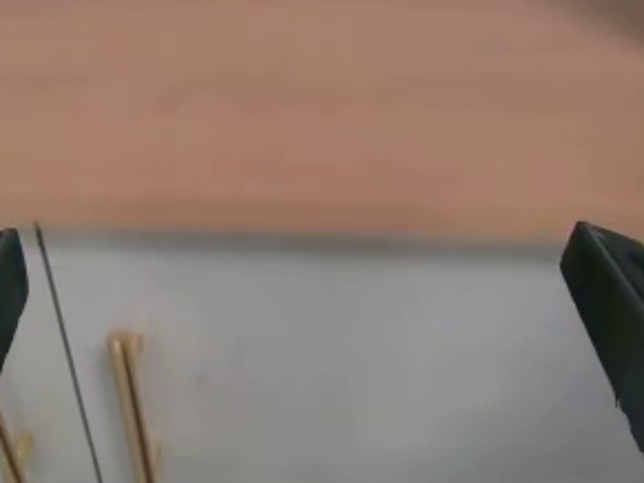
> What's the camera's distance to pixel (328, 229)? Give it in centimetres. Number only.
30.6
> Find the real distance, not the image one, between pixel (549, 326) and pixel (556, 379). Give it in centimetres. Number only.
4.4
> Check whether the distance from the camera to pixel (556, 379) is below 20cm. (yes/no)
no
